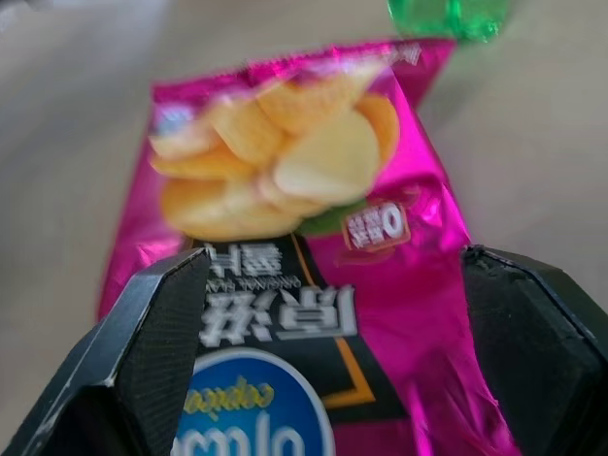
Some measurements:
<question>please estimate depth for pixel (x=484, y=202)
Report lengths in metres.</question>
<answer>0.147 m</answer>
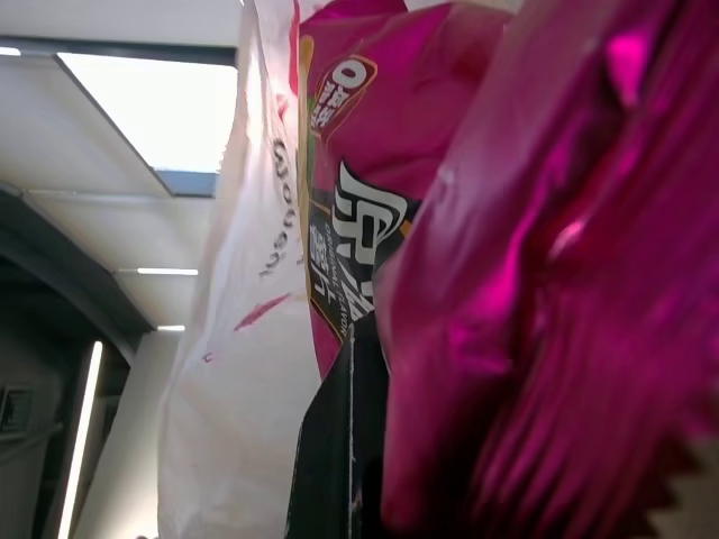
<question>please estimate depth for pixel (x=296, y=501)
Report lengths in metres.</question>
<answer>0.067 m</answer>
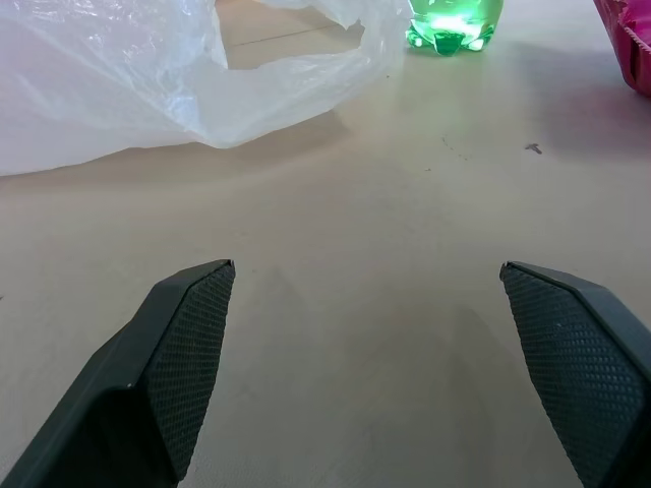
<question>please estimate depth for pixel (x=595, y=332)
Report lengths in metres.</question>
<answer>0.066 m</answer>
